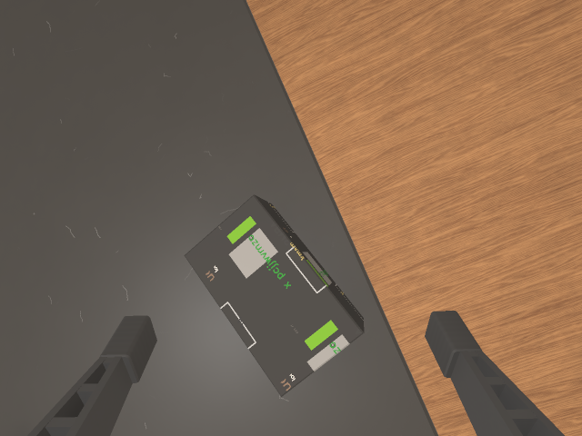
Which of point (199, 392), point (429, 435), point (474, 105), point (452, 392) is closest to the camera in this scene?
point (429, 435)

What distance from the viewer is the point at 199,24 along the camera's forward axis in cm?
25.8

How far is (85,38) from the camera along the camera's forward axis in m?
0.284

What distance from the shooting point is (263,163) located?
0.232 m

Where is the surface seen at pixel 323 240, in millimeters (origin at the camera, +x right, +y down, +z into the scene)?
(23, 16, 216)

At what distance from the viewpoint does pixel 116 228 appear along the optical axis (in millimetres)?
255

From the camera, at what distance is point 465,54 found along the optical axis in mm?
804

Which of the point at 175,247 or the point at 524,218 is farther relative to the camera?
the point at 524,218

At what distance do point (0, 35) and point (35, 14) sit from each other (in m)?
0.044

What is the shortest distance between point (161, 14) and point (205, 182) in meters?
0.157

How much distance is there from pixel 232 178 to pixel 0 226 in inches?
8.96

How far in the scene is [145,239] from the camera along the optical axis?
248 millimetres

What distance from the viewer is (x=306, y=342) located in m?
0.172

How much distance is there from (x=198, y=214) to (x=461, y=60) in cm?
86.6

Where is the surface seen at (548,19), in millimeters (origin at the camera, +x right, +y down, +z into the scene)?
(640, -493, 769)

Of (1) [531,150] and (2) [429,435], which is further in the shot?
(1) [531,150]

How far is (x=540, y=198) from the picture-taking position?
73.2 cm
